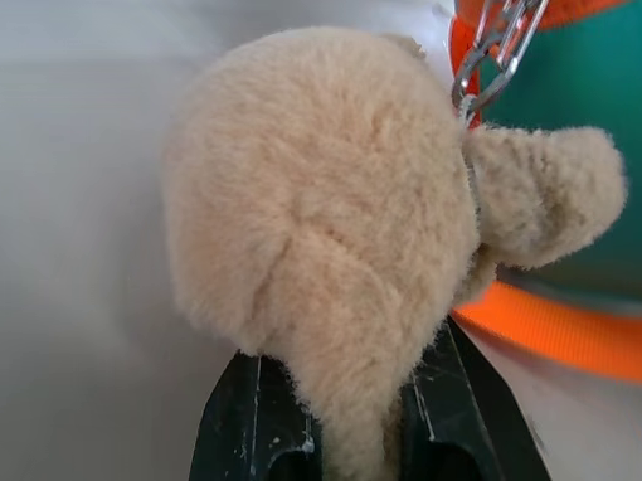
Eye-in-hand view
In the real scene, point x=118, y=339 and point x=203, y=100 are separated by 5 cm, point to point.
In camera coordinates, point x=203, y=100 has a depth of 7 cm.
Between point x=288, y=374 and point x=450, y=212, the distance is 3 cm.
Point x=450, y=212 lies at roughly 7 cm from the camera.
